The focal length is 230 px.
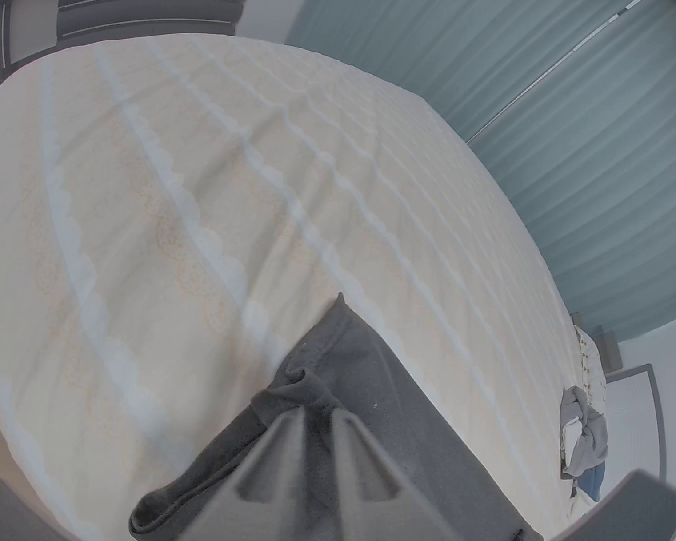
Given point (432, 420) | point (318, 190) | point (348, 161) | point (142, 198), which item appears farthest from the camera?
point (348, 161)

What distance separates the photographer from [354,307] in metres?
0.168

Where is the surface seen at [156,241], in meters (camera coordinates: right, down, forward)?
(-0.106, -0.020, 0.112)

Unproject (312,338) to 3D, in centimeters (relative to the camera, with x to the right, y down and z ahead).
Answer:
(-1.5, 4.0, 13.2)

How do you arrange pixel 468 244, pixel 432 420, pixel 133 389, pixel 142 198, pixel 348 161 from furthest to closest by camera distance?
1. pixel 468 244
2. pixel 348 161
3. pixel 432 420
4. pixel 142 198
5. pixel 133 389

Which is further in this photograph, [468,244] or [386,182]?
[468,244]

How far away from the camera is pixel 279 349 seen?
0.125 m

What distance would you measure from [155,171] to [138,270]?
3.13 inches

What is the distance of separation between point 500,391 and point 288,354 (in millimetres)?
278

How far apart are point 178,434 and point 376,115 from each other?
0.535 m

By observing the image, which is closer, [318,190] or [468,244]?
[318,190]

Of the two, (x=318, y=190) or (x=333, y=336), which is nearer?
(x=333, y=336)

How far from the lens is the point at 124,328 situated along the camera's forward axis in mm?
85

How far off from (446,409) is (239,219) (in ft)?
0.747

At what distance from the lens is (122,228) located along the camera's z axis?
10.2 centimetres

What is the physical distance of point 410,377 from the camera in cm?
15.5

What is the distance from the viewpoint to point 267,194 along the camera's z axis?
0.173 metres

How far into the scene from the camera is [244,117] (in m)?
0.204

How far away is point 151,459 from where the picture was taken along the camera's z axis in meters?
0.064

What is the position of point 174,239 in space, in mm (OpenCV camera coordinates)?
(-97, -21, 119)

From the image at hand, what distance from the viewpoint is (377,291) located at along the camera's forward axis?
0.188 metres

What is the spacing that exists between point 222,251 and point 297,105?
25.1cm

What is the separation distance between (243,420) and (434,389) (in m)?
0.157
